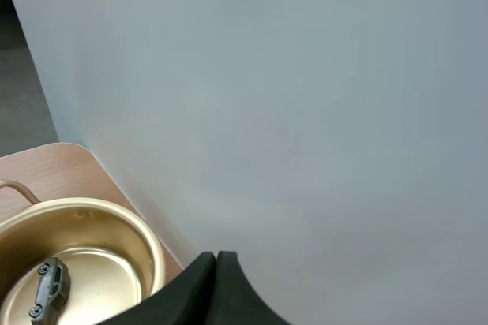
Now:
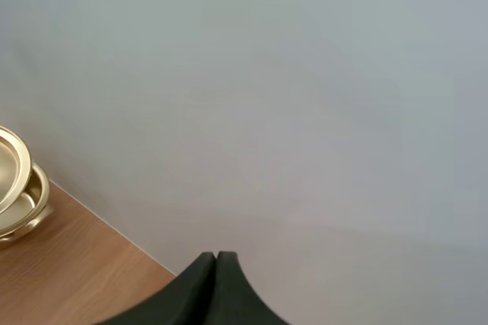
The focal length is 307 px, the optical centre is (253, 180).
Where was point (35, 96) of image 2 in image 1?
[166, 120]
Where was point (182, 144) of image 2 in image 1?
out of view
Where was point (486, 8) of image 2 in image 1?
out of view
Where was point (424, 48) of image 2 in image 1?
out of view
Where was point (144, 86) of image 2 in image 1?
out of view
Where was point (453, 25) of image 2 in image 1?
out of view
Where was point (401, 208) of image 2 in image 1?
out of view
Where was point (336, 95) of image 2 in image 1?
out of view
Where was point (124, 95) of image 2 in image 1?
[422, 133]
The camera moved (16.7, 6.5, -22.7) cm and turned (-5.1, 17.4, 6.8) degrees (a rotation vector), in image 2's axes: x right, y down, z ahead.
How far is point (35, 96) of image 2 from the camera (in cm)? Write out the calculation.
In image 1: (166, 120)
Lens distortion: small
With the camera's turn undone = (166, 120) rotated by (5.1, -17.4, -6.8) degrees = (38, 98)
Parallax in x = 38 - 35 = 3 px, too small to triangulate
Depth ≈ 43.0 cm
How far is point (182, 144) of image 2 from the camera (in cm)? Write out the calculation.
In image 1: out of view, so can't triangulate
Depth ≈ 34.5 cm
